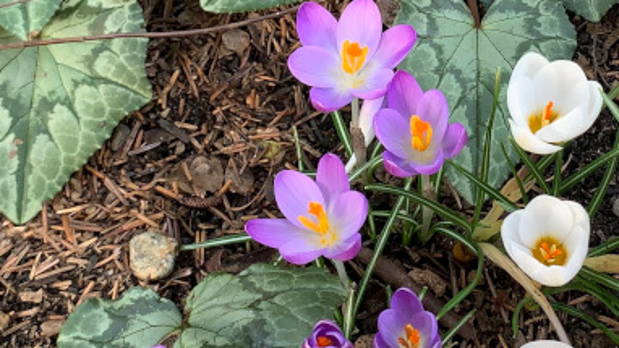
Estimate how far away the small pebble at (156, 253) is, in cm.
50.0
